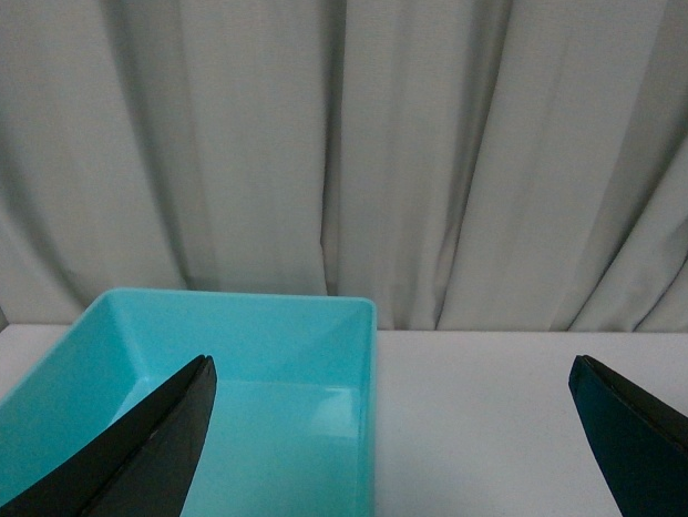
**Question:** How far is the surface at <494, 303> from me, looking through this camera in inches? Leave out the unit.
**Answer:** 18.9

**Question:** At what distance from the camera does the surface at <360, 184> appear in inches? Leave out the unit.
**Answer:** 15.5

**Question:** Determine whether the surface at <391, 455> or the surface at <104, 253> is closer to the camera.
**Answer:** surface at <391, 455>

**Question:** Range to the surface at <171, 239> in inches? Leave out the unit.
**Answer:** 17.3

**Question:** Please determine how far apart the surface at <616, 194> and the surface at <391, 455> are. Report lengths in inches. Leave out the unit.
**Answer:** 12.4

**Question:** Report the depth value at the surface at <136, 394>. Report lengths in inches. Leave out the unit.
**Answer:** 16.5

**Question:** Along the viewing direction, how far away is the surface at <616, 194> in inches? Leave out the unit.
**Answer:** 16.2

